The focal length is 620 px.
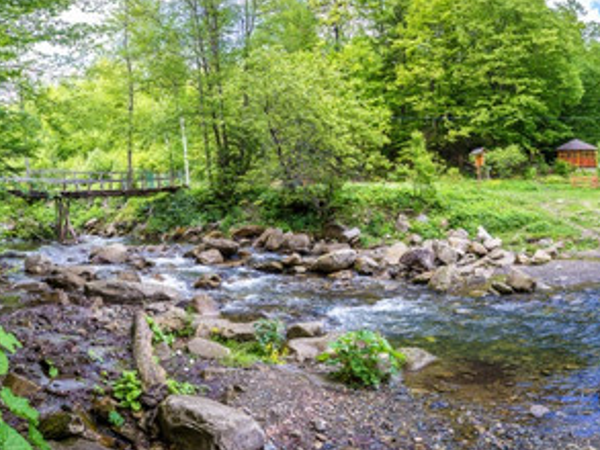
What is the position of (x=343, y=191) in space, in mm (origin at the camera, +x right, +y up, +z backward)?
(1477, 1253, -23307)

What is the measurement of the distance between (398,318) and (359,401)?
16.1 feet

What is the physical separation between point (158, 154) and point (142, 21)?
470 inches

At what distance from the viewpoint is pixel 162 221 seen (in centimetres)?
2707

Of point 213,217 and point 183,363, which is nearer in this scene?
point 183,363

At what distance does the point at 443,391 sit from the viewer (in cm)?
752

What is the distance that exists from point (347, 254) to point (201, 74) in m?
13.1

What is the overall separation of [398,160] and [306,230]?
13.4 m

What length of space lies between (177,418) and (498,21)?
35.2 metres

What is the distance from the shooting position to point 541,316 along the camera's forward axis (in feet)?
38.9

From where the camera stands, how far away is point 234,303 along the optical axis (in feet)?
41.3

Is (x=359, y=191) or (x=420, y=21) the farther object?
(x=420, y=21)

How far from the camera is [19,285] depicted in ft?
38.7

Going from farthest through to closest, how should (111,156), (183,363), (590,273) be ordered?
(111,156) > (590,273) > (183,363)

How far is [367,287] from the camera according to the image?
1490 cm

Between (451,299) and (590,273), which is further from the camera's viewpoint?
(590,273)

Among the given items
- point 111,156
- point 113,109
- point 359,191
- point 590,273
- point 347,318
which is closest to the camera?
point 347,318

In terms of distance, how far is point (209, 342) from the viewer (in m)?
7.80

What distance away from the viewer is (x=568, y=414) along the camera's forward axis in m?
6.92

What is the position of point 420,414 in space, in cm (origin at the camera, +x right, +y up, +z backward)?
(119, -193, -669)

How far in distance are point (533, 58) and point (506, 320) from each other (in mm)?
28866

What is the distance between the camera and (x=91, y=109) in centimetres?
2658

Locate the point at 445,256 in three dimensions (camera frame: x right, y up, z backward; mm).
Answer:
(3860, -848, -17816)
